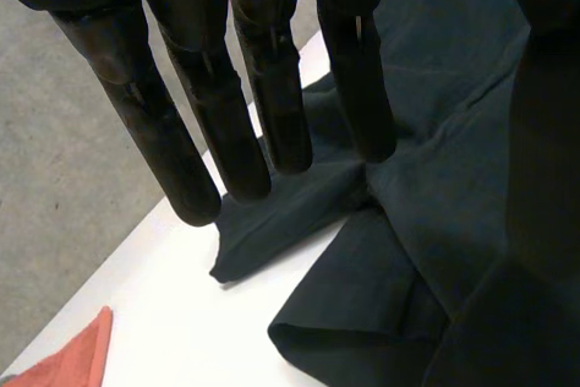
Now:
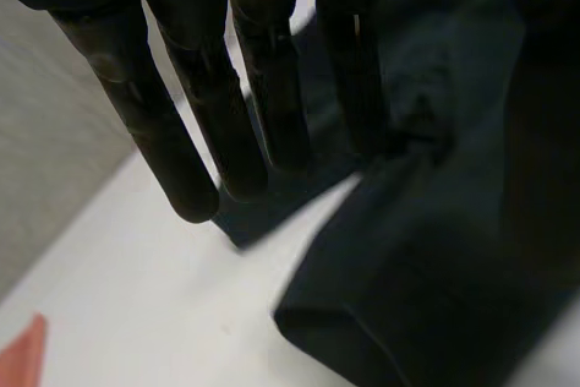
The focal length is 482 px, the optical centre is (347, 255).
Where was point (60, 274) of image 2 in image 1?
[127, 270]
